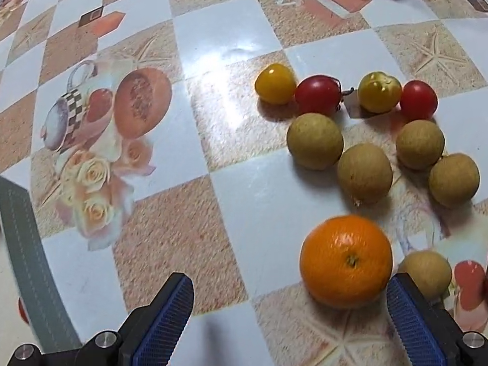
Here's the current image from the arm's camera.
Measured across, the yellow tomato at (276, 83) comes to 0.8 inches.
